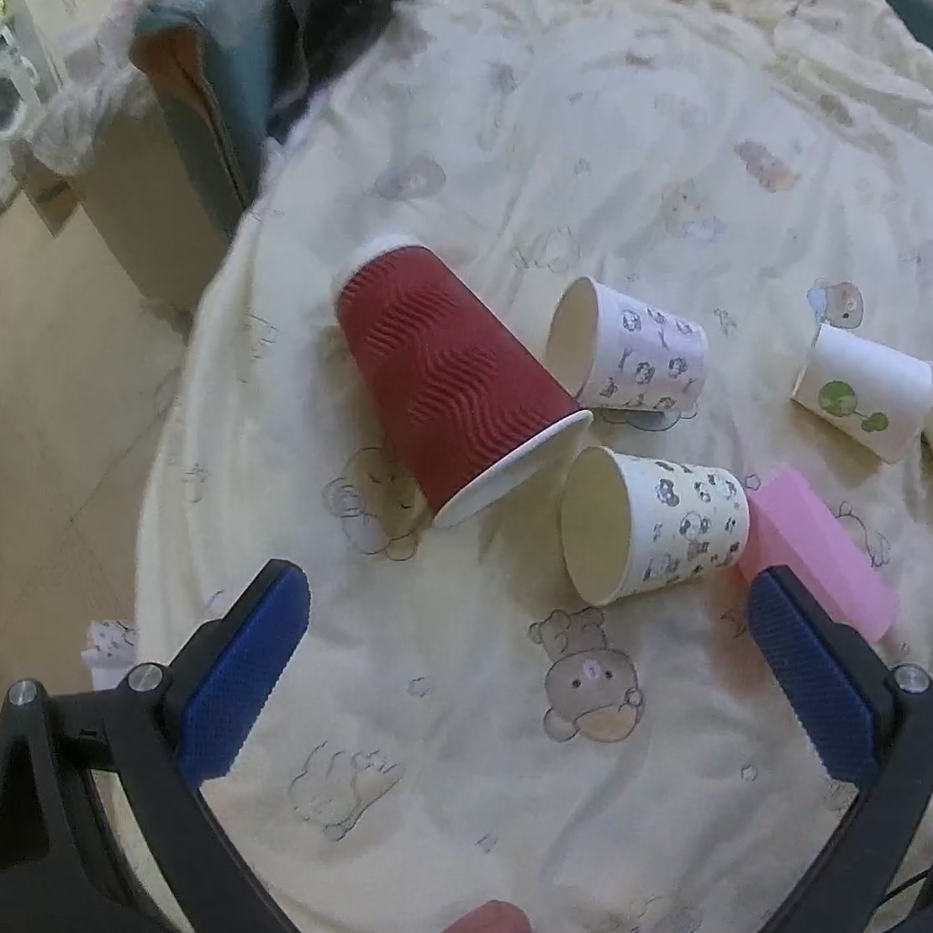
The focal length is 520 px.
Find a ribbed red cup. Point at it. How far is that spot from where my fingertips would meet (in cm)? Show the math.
Where the fingertips would meet: at (525, 554), depth ≈ 13.1 cm
Ribbed red cup: at (449, 385), depth ≈ 20.9 cm
Ahead = object depth − fingertip depth = 20.9 − 13.1 = 7.8 cm
Right of the fingertips ≈ -3.1 cm
Down from the fingertips ≈ -4.8 cm
Total distance = √(ahead² + right² + down²) = √(7.8² + (-3.1)² + (-4.8)²) = 9.7 cm
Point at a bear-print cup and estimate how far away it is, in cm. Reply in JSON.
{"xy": [650, 524], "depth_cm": 19.8}
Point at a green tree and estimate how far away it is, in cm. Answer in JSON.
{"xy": [836, 400], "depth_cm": 26.4}
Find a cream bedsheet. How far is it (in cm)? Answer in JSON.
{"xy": [693, 133], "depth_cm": 43.0}
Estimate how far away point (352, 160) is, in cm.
34.1
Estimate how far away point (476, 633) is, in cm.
23.1
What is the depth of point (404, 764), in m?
0.196
